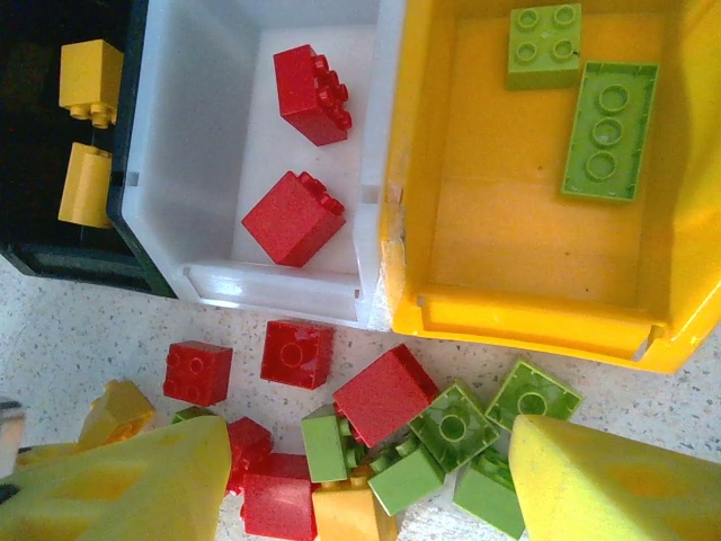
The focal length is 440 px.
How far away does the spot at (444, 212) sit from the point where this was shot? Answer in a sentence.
From the look of it, the spot at (444, 212) is 232mm from the camera.
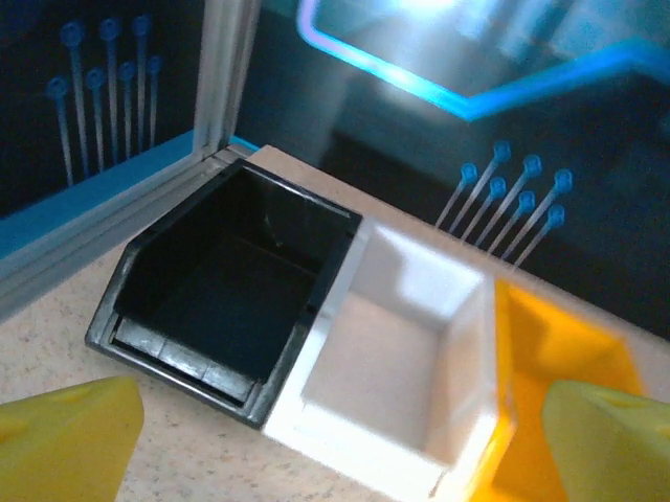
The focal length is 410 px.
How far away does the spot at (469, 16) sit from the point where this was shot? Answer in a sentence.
From the look of it, the spot at (469, 16) is 399mm from the camera.
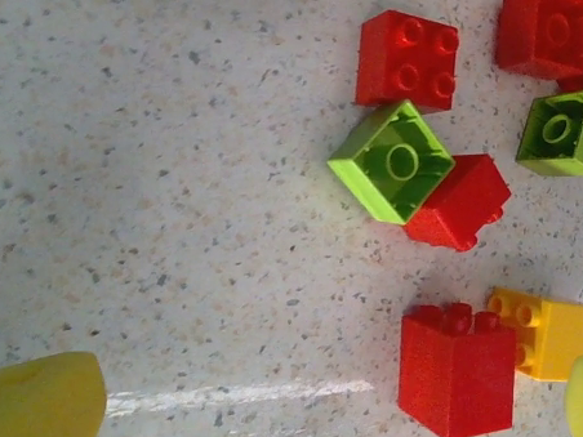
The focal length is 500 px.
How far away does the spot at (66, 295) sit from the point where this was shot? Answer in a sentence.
From the look of it, the spot at (66, 295) is 159mm from the camera.
